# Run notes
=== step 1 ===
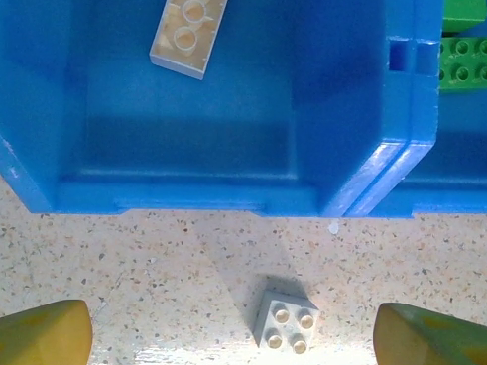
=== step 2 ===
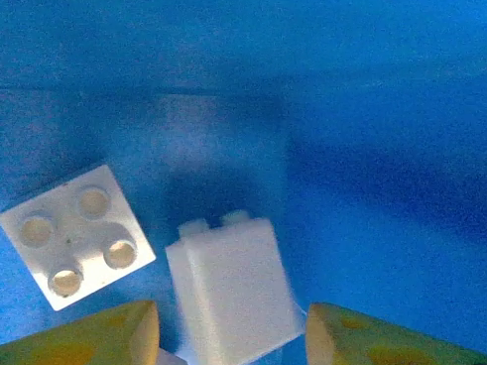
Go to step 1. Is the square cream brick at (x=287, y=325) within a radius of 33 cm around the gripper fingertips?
yes
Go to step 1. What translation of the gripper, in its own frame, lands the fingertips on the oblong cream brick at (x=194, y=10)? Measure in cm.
Head 2.2 cm to the left, 6.0 cm up and 16.5 cm forward.
